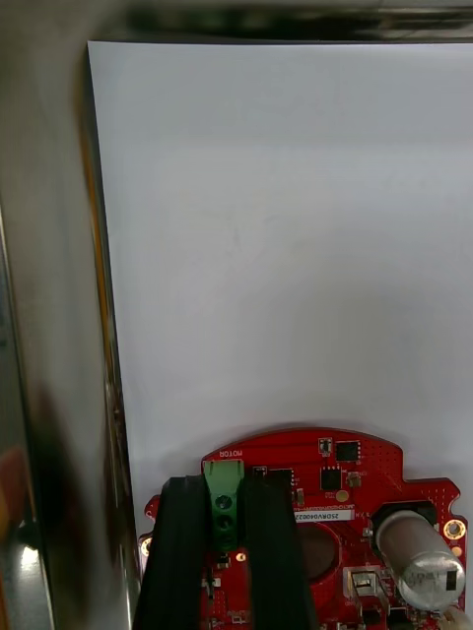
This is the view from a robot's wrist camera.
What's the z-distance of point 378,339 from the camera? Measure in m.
0.107 m
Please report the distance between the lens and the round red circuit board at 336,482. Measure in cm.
10.9 cm
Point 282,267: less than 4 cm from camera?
nope
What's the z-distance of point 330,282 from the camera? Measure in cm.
10.3 cm
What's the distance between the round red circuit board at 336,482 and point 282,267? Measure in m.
0.063 m
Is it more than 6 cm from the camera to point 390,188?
yep
